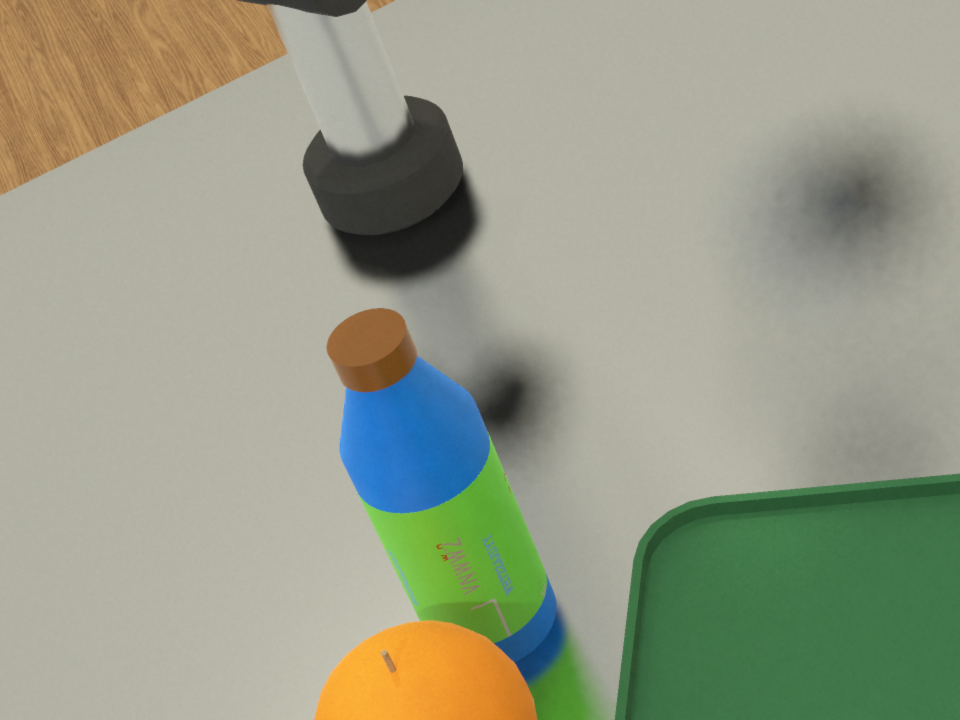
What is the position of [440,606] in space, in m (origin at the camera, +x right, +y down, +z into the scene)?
(-0.015, 0.095, 0.793)

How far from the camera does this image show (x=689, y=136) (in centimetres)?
103.1

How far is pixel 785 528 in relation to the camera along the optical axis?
821 mm

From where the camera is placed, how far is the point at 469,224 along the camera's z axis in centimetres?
103.2

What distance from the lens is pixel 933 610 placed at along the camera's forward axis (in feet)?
2.527

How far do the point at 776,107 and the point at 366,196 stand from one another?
210 mm

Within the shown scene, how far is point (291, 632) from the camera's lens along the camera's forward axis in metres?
0.863

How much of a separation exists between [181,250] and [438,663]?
423mm

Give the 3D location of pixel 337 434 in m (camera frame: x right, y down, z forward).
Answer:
(-0.066, 0.034, 0.946)

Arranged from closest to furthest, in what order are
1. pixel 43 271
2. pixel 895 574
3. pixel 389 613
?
1. pixel 895 574
2. pixel 389 613
3. pixel 43 271

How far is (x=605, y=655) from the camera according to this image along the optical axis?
31.68 inches

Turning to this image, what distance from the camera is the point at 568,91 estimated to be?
1091 millimetres

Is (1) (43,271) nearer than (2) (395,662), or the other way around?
(2) (395,662)

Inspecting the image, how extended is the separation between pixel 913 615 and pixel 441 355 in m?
0.282

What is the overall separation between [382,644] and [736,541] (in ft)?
0.536

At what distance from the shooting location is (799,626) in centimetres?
78.3

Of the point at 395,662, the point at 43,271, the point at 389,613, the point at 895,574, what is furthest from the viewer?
the point at 43,271

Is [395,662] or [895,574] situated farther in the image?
[895,574]

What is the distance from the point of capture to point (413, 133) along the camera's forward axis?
1.042m

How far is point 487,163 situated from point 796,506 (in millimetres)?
313

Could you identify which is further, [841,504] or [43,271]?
[43,271]

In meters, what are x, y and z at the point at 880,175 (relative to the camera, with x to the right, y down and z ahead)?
(0.188, -0.087, 0.966)

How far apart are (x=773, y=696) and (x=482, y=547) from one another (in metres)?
0.122
